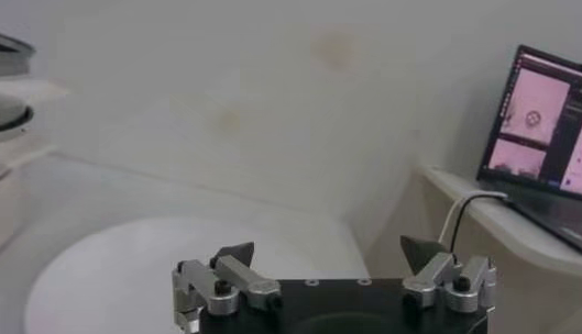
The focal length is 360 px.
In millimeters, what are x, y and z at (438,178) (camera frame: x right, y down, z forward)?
(266, 21, 638)

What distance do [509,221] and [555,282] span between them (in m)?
0.470

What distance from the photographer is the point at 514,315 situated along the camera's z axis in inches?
31.42

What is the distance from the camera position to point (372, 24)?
65.3 cm

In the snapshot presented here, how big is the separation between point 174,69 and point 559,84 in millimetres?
697

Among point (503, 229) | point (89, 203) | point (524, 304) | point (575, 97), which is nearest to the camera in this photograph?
point (503, 229)

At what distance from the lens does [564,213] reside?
54.1cm

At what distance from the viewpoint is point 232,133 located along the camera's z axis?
69.8cm

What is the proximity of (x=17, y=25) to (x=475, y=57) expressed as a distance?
835mm

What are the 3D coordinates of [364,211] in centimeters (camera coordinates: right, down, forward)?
(15.5, 9.3, 75.3)

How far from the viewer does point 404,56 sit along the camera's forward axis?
670 mm

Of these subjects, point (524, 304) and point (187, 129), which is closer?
point (187, 129)

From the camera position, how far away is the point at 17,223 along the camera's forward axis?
0.439m

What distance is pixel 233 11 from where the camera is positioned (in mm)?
645

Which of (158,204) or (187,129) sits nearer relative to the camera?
(158,204)

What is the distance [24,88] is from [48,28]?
39.8cm

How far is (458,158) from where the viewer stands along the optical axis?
73.1 cm
